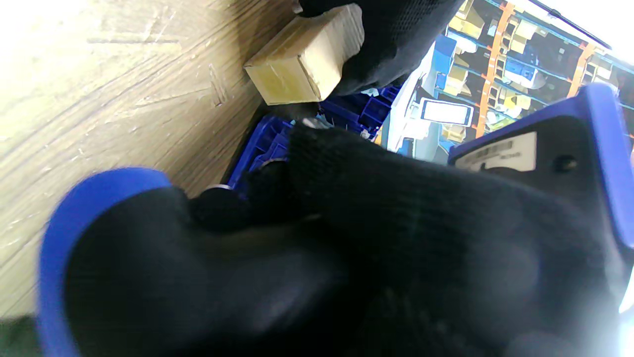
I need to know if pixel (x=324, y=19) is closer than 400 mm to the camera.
Yes
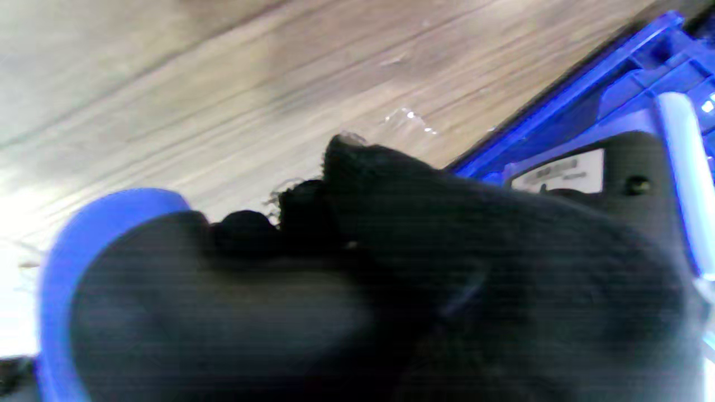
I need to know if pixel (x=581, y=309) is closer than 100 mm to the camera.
Yes
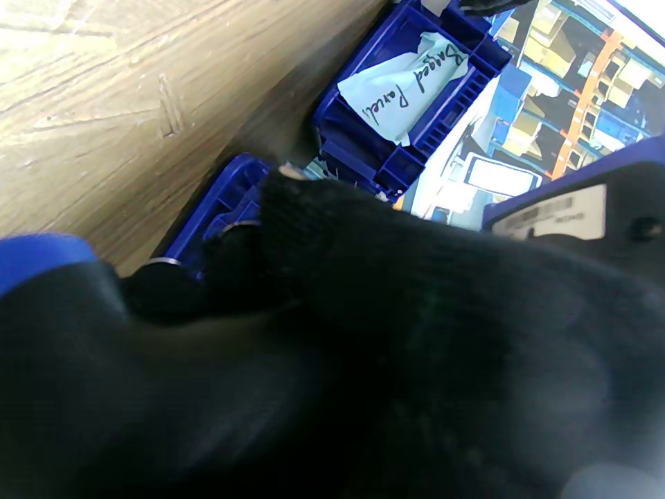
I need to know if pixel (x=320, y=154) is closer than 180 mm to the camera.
No
